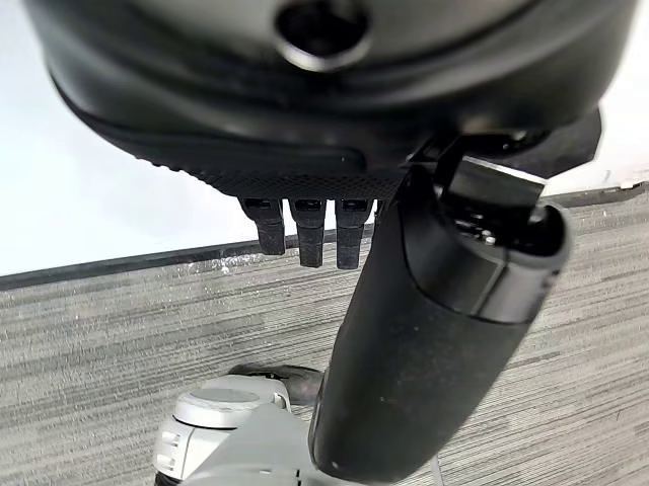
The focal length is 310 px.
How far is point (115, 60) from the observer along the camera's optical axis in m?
0.043

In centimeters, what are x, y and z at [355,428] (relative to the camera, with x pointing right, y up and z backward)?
(0.4, -4.3, -7.5)

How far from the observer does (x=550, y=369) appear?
0.661 meters

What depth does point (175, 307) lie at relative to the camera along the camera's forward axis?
1.813ft

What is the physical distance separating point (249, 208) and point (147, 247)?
1.733 ft

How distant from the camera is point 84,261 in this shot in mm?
538

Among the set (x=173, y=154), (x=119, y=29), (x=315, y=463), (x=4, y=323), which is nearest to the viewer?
(x=119, y=29)

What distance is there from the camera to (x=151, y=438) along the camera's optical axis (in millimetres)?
520

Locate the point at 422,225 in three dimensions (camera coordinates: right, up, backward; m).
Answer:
(0.015, 0.005, -0.055)

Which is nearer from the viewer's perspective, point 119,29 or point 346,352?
point 119,29

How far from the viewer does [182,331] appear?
0.550 metres

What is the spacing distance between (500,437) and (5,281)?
0.950 m

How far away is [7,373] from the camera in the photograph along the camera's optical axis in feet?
1.611

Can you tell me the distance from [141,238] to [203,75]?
1.879ft

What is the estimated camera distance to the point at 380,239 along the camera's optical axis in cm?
6.2

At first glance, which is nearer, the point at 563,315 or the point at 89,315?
the point at 89,315

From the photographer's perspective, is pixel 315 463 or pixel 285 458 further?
pixel 285 458

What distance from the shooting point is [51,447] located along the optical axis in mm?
491

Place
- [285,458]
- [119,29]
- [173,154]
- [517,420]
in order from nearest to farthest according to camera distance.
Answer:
[119,29]
[173,154]
[285,458]
[517,420]

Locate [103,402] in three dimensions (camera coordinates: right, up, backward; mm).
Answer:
(-396, -249, -514)

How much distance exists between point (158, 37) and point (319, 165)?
3.1cm

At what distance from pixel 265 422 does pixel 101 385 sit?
43.3cm

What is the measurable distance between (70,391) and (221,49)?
684 millimetres
